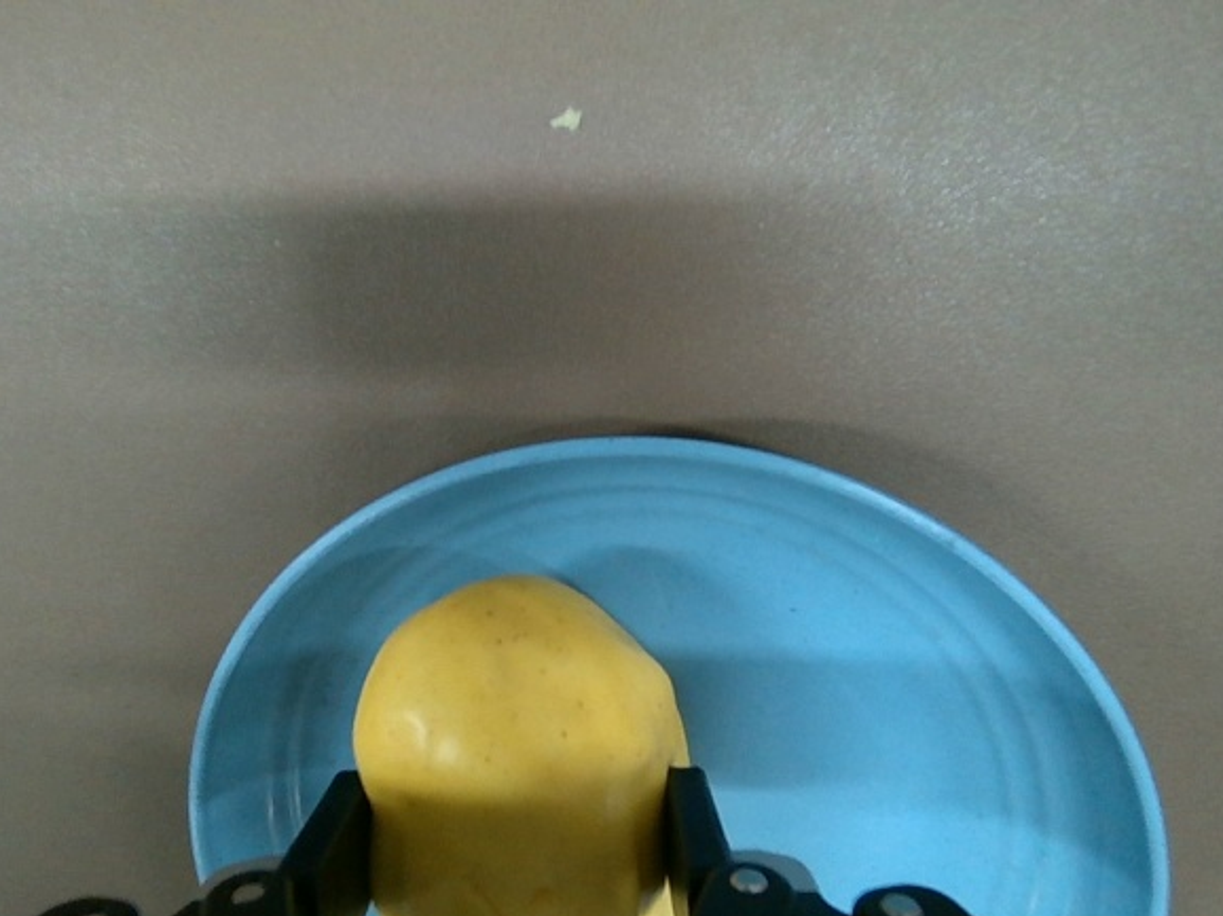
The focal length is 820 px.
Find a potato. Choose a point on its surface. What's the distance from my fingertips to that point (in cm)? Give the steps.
Where the fingertips would meet: at (520, 809), depth ≈ 16.4 cm
Potato: at (519, 773), depth ≈ 13.1 cm
Ahead = object depth − fingertip depth = 13.1 − 16.4 = -3.3 cm
Right of the fingertips ≈ 0.2 cm
Down from the fingertips ≈ -1.8 cm
Distance = √(ahead² + right² + down²) = √((-3.3)² + 0.2² + (-1.8)²) = 3.8 cm
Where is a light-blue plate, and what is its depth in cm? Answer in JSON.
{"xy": [908, 654], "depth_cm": 16.2}
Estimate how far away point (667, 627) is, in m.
0.170
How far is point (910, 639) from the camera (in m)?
0.161
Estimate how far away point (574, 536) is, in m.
0.164
